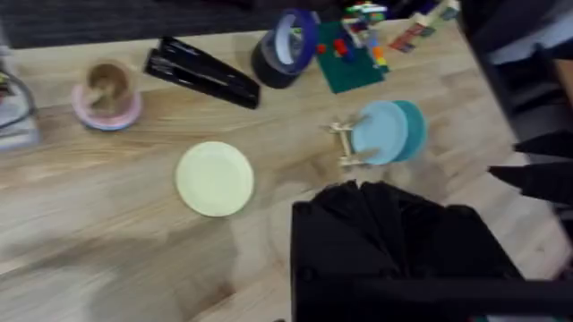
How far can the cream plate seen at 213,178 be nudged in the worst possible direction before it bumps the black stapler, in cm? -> 7.7
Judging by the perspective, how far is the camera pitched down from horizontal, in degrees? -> 56
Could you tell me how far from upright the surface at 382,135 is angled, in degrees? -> 8
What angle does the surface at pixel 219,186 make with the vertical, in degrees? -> 90
